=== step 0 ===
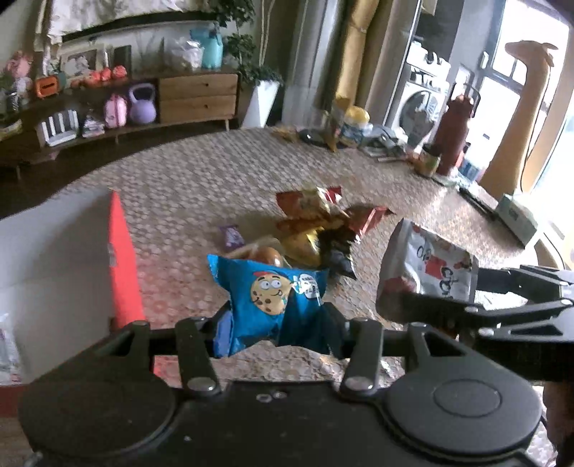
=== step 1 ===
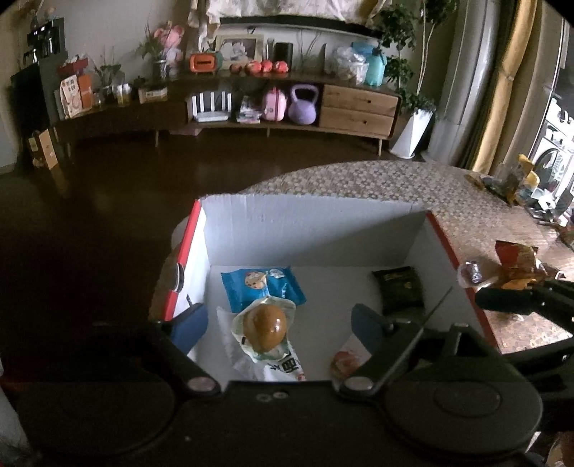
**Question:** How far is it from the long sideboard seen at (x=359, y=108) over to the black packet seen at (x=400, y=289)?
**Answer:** 1520mm

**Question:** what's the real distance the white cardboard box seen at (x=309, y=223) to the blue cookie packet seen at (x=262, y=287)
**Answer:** 92mm

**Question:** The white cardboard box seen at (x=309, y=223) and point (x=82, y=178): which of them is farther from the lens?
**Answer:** Point (x=82, y=178)

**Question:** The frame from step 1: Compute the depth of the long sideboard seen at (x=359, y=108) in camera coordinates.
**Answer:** 1473mm

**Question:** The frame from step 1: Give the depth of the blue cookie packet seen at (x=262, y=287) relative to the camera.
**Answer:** 287mm

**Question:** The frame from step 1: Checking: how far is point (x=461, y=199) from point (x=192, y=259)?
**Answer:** 600mm

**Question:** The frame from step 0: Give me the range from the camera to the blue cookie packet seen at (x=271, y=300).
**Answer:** 143mm

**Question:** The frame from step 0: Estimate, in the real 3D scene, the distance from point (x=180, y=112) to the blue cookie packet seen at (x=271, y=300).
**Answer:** 1667mm

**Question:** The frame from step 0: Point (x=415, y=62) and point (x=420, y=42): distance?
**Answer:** 176mm

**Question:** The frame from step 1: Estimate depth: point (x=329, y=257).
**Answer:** 346mm

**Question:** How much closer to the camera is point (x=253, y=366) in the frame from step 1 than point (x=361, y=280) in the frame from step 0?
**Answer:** 140mm

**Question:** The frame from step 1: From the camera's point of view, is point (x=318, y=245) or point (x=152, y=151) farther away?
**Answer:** Point (x=152, y=151)

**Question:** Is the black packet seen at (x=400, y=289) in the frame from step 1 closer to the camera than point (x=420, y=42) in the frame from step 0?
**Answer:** Yep

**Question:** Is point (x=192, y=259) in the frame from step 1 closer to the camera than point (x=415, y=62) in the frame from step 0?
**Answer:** Yep

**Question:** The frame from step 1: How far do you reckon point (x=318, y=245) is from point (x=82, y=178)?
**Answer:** 1780mm

